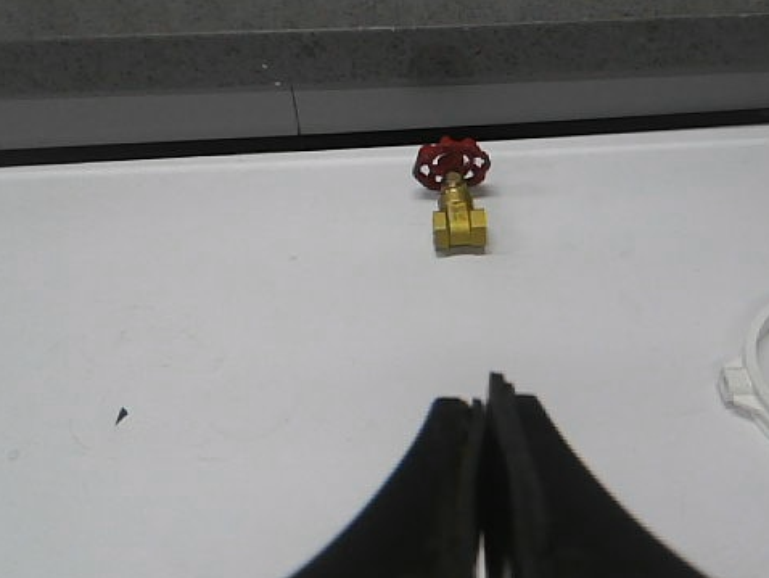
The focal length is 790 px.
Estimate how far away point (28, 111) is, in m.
0.546
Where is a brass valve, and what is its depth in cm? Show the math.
Position in the image: (451, 166)
Edge pixels: (452, 140), (452, 248)
Size in the image = 248 - 140 = 108 px
True size ≈ 7.4 cm
Depth = focal length × true size / size in the image = 790 × 7.4 / 108 = 54.1 cm
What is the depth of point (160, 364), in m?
0.438
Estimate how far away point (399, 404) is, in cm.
42.1
